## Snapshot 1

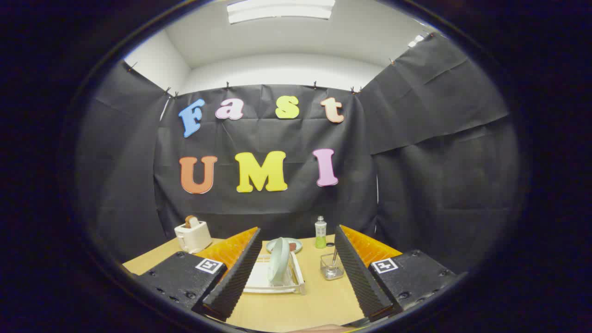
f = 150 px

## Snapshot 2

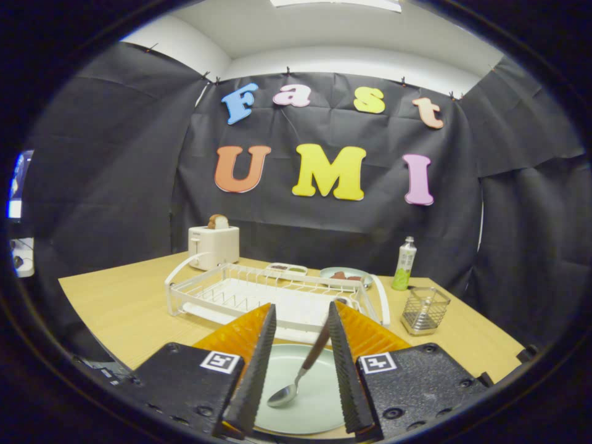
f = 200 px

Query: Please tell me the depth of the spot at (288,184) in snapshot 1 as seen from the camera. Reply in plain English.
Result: Its depth is about 38.3 inches.
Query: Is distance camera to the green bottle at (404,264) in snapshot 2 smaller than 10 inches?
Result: no
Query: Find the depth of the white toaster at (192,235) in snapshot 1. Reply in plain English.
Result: The white toaster at (192,235) in snapshot 1 sits about 19.8 inches away.
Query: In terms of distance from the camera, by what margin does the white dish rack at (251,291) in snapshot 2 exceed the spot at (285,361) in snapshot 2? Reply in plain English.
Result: My estimate is 10.1 inches.
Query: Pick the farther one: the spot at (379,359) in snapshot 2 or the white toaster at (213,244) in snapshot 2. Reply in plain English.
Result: the white toaster at (213,244) in snapshot 2
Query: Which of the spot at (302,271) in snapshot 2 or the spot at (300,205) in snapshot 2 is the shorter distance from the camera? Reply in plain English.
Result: The spot at (302,271) in snapshot 2, by the look of it.
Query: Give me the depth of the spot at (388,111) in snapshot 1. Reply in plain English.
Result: Maybe 31.9 inches.
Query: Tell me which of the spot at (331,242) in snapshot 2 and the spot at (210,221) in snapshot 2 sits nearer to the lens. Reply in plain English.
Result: The spot at (210,221) in snapshot 2 sits closer.
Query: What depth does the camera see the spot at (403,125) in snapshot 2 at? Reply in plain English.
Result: It's 32.9 inches away.
